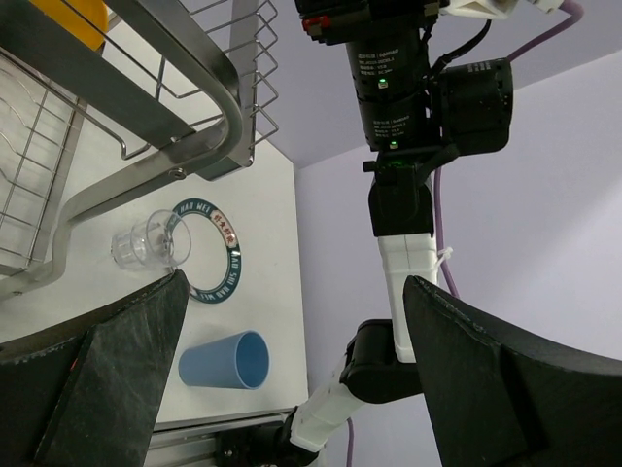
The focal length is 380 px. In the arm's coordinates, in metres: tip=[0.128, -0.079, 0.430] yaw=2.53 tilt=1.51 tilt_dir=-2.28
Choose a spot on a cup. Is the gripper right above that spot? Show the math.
Cup: at (234, 362)
Going straight down, the gripper lands: left of the image
Offset right in the image ~ 0.322 m
Offset up in the image ~ 0.076 m
Image right, in the arm's axes = (cos(yaw), sin(yaw)) = (cos(2.53), sin(2.53)) = (-0.819, 0.574)
Image up, in the arm's axes = (-sin(yaw), cos(yaw)) = (-0.574, -0.819)
Move = offset right * image right + offset up * image up = 0.322 * (-0.819, 0.574) + 0.076 * (-0.574, -0.819) = (-0.307, 0.123) m
Goal = tip + move = (0.128, -0.079) + (-0.307, 0.123) = (-0.179, 0.044) m
Length of the move = sqrt((-0.307)**2 + 0.123**2) = 0.331 m
Lined up (within 0.02 m)? 0.331 >= 0.02, so no
